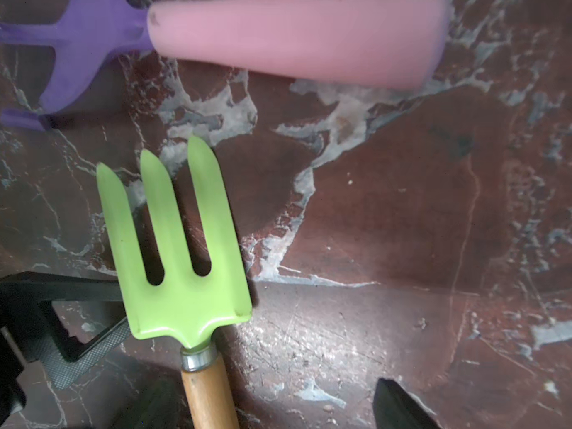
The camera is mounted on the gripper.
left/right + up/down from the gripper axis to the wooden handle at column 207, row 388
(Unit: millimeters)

left: 35, down: 43

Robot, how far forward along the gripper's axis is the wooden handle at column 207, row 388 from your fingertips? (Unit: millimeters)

34

